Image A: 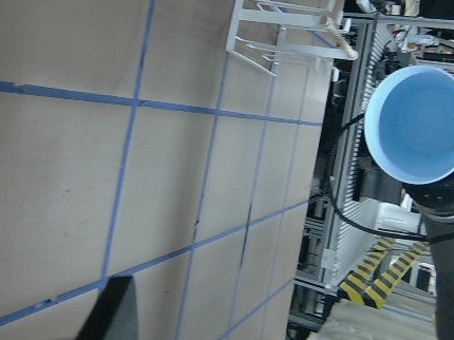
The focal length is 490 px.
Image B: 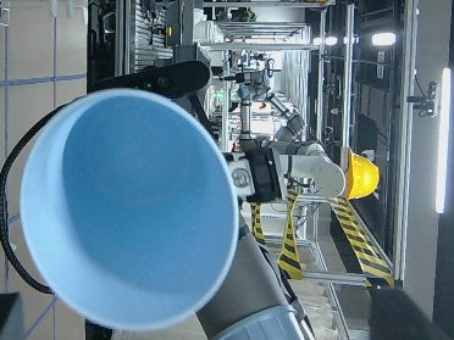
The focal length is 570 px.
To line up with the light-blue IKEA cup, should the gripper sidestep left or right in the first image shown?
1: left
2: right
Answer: 2
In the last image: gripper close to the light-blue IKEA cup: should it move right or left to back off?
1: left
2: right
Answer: 2
